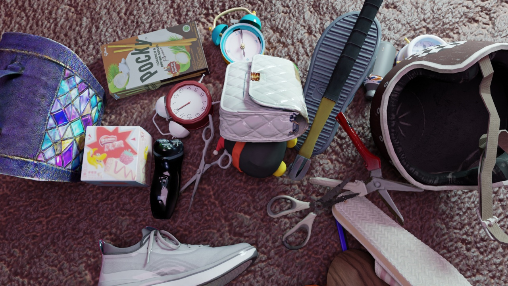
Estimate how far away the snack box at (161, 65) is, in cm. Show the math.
Edges: (105, 72), (202, 46)
True span parallel to the image plane ≈ 19.3 cm
Span in pixels = √((202 - 105)² + (72 - 46)²) = 100 px
Focal length ≈ 360 px
Depth = focal length · true span / span in pixels = 360 · 19.3 / 100 = 69.5 cm
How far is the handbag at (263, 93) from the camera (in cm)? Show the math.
Edges: (218, 111), (307, 110)
True span parallel to the image plane ≈ 14.6 cm
Span in pixels = √((307 - 218)² + (111 - 110)²) = 89 px
Depth = focal length · true span / span in pixels = 360 · 14.6 / 89 = 59.1 cm
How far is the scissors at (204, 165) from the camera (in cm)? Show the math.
Edges: (211, 115), (181, 193)
True span parallel to the image plane ≈ 14.5 cm
Span in pixels = √((211 - 181)² + (193 - 115)²) = 84 px
Depth = focal length · true span / span in pixels = 360 · 14.5 / 84 = 62.1 cm
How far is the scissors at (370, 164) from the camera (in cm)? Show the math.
Edges: (311, 178), (402, 224)
True span parallel to the image plane ≈ 16.5 cm
Span in pixels = √((402 - 311)² + (224 - 178)²) = 102 px
Depth = focal length · true span / span in pixels = 360 · 16.5 / 102 = 58.2 cm
